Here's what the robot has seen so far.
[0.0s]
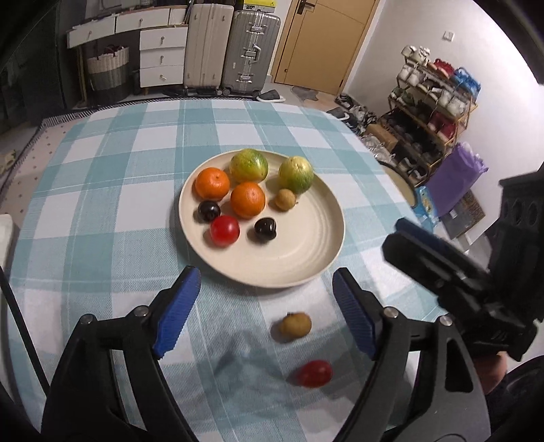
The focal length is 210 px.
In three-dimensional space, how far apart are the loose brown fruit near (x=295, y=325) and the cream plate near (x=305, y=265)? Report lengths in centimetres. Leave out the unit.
8.3
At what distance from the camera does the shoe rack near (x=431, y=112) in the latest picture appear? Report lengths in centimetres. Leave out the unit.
117.9
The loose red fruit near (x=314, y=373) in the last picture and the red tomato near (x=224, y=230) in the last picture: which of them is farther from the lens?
red tomato
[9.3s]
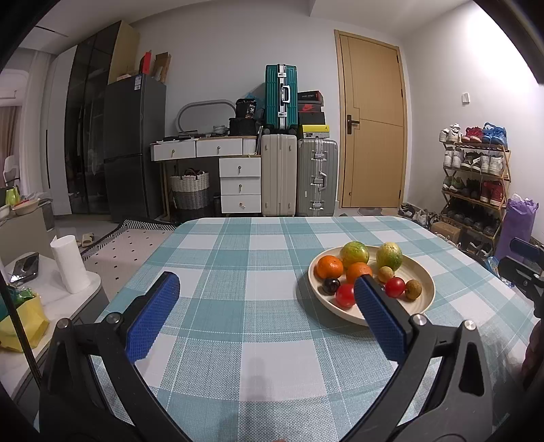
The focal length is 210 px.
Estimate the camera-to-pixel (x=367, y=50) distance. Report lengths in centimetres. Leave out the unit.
186.5
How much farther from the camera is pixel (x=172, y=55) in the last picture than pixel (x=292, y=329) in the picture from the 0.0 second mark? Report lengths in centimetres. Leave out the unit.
169.3
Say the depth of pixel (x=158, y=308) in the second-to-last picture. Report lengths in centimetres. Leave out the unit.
7.6
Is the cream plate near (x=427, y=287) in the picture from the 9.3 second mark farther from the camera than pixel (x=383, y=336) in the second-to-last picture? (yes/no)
yes
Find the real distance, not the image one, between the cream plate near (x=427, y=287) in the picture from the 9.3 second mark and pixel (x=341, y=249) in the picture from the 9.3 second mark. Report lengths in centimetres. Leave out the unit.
18.7
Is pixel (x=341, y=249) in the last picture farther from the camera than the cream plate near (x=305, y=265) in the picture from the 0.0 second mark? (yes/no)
yes
